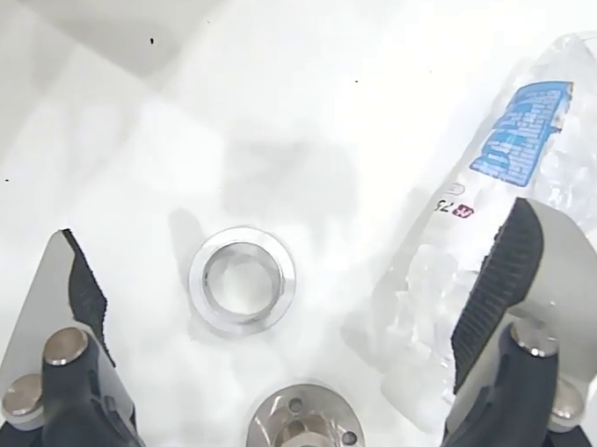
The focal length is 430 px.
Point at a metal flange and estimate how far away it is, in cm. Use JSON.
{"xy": [305, 434], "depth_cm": 18.1}
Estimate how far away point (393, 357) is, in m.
0.202
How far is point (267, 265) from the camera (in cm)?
20.5
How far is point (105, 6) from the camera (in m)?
0.216
